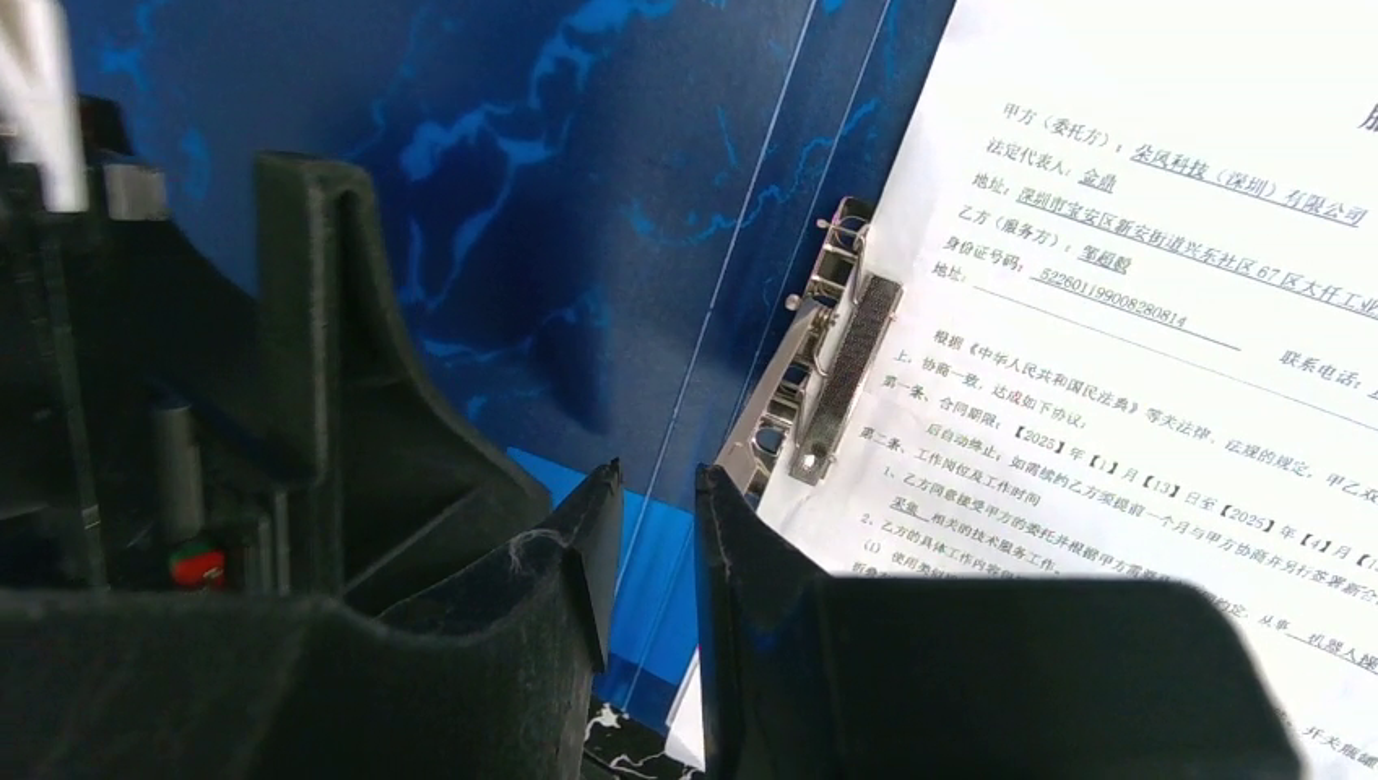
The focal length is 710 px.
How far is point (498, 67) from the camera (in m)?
0.208
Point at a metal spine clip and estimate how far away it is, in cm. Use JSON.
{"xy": [772, 413], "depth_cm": 21.8}
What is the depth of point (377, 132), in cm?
22.3
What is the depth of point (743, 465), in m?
0.225
